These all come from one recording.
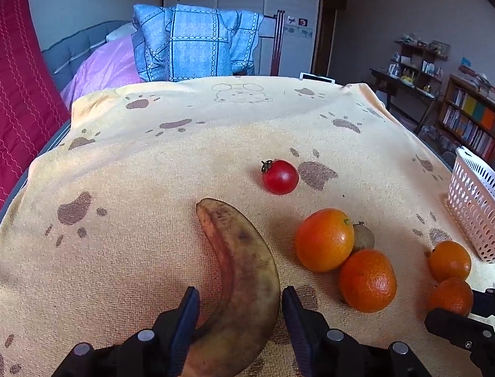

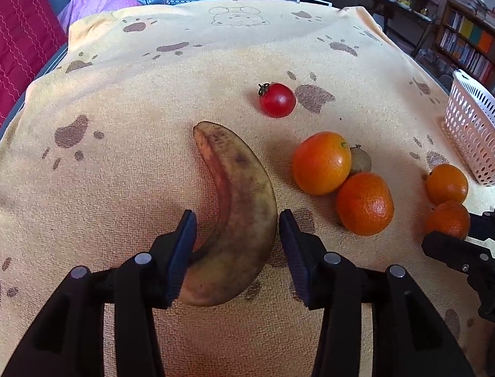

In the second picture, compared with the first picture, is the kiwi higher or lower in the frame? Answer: higher
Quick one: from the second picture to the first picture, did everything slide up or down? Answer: down
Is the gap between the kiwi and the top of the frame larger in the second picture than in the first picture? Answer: no
